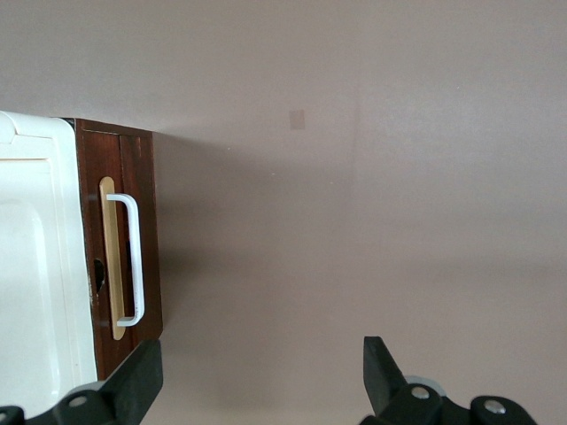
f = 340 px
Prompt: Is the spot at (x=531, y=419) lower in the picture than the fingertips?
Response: yes

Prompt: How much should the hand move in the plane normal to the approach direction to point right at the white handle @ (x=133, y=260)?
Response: left by 0.174 m, down by 0.043 m

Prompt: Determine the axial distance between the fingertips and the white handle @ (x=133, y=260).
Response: ~0.253 m

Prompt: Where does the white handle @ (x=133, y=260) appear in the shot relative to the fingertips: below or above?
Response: above

